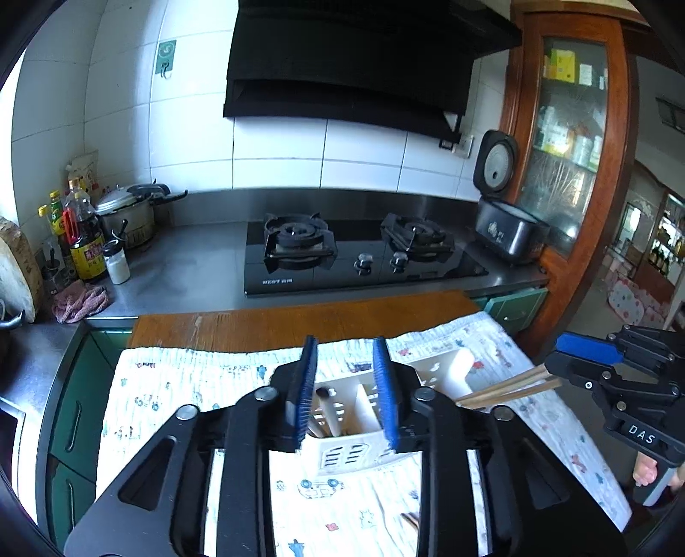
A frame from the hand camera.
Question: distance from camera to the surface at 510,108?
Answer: Around 901 millimetres.

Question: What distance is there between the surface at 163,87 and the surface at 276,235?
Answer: roughly 705 millimetres

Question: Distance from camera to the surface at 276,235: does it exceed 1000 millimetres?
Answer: No

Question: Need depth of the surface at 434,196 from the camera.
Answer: Maybe 1107 millimetres.

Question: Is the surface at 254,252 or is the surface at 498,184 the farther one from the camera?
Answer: My answer is the surface at 498,184.

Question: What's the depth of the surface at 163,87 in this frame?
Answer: 561 millimetres.

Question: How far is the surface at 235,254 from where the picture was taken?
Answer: Around 708 millimetres.

